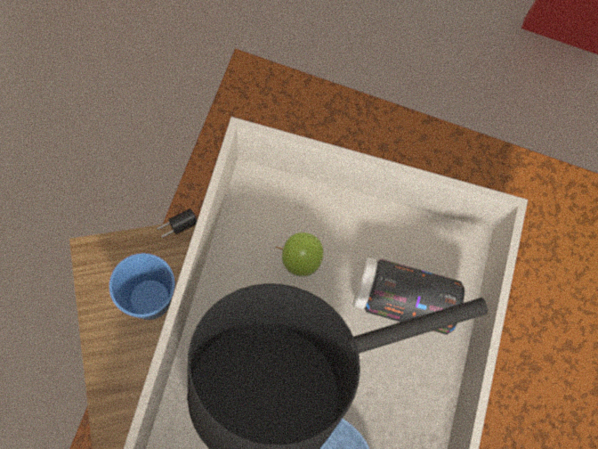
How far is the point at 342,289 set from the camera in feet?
3.742

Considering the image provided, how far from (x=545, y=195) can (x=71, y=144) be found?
136.2 cm

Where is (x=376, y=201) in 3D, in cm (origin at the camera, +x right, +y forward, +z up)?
(11.1, 118.0, 3.2)

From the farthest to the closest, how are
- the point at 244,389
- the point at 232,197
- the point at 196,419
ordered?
the point at 232,197 > the point at 244,389 > the point at 196,419

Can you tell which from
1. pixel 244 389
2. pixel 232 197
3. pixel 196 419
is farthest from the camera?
pixel 232 197

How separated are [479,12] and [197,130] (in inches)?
34.44

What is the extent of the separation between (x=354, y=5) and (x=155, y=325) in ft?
4.837

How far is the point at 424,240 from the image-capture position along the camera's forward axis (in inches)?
45.99

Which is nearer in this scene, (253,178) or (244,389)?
(244,389)

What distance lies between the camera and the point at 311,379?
1.065 meters

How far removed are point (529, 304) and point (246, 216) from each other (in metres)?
0.417

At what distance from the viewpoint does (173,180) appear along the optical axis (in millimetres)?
2153

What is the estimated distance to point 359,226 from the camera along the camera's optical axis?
1.168 m

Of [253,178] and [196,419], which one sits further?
[253,178]

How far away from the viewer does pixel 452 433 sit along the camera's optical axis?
42.62 inches

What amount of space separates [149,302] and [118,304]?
89 mm

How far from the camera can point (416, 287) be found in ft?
3.514

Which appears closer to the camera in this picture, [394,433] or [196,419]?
[196,419]

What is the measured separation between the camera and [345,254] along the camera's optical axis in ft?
3.791

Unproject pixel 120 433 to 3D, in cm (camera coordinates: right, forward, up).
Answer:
(-23.0, 107.2, -26.9)

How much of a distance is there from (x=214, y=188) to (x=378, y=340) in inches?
11.06

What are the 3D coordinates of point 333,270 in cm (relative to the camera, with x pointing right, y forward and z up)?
(4.8, 114.8, -6.4)

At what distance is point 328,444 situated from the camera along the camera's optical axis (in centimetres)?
107.5
